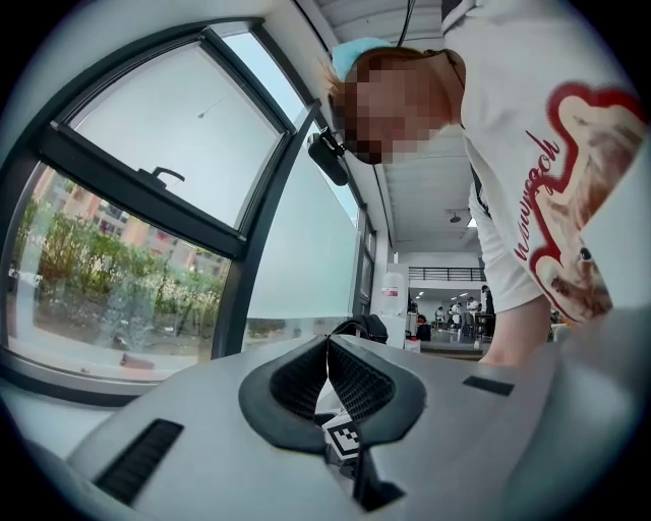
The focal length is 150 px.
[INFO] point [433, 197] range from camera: 92.8 inches.
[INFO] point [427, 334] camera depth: 124.5 inches.
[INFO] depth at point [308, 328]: 46.1 inches.
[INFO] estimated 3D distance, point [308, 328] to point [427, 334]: 140.4 inches.
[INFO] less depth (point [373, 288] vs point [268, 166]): Point [268, 166].
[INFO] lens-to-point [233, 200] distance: 23.6 inches.
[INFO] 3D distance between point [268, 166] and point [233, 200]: 11.3 inches.
